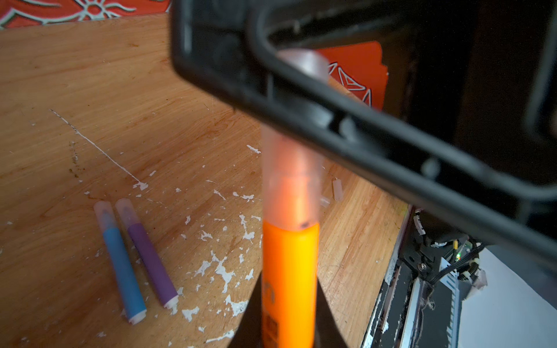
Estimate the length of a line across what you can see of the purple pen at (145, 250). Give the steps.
True size ≈ 13.5 cm
Edge pixels: (120, 199), (173, 306)
Size in the image = sqrt((173 - 120)^2 + (306 - 199)^2) = 119 px
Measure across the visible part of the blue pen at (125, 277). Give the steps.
True size ≈ 13.3 cm
Edge pixels: (102, 201), (139, 321)
Size in the image = sqrt((139 - 102)^2 + (321 - 201)^2) = 126 px
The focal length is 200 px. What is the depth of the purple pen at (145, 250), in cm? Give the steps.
Distance from the camera = focal length * true size / size in the image = 200 * 13.5 / 119 = 22.7 cm
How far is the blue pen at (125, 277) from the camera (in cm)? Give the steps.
Distance from the camera = focal length * true size / size in the image = 200 * 13.3 / 126 = 21.1 cm
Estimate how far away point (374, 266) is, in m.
0.313
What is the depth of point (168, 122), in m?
0.330
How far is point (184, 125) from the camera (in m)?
0.338
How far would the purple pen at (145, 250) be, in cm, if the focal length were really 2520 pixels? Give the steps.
Distance from the camera = focal length * true size / size in the image = 2520 * 13.5 / 119 = 285.9 cm
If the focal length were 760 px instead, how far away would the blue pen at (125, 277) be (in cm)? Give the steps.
Distance from the camera = focal length * true size / size in the image = 760 * 13.3 / 126 = 80.2 cm
